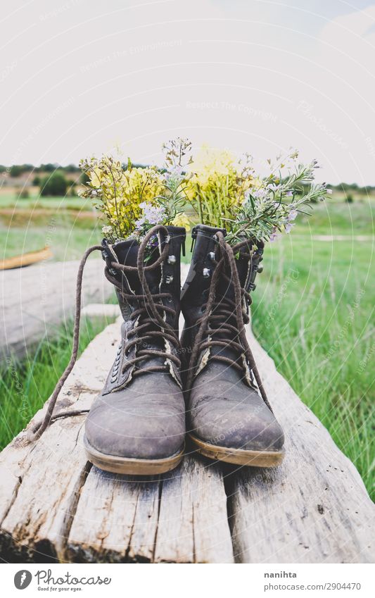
The worn leather boot near (141,360) and the pair of brown leather boots near (183,366) sit about 67 mm from each other.
The depth of the bouquet of wildflowers near (202,193) is 830 mm.
Measured along its longest side, the bouquet of wildflowers near (202,193) is about 290 mm.
